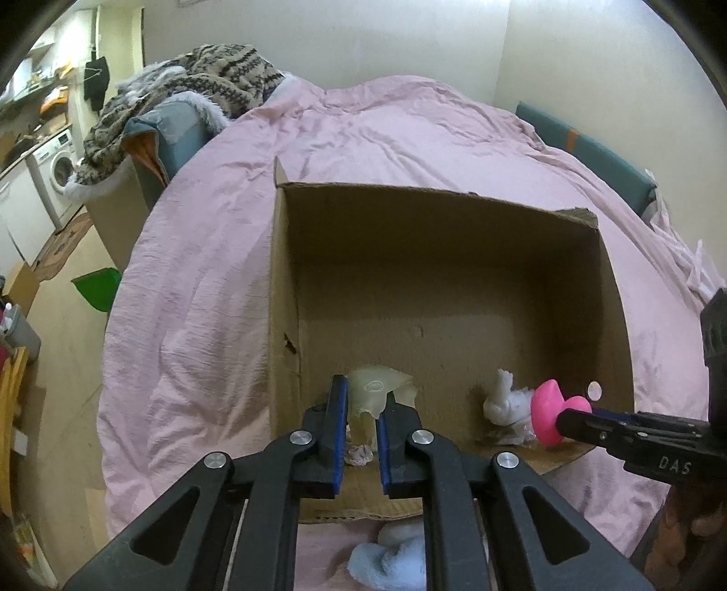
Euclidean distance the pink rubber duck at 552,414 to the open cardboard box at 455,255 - 6.3 inches
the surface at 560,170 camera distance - 29.2 inches
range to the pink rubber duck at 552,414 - 5.7 inches
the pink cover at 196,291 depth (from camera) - 10.7 inches
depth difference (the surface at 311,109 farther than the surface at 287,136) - 10.3 inches
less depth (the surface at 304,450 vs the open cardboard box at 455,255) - The surface at 304,450
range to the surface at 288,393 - 6.0 inches
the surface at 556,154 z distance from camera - 31.5 inches
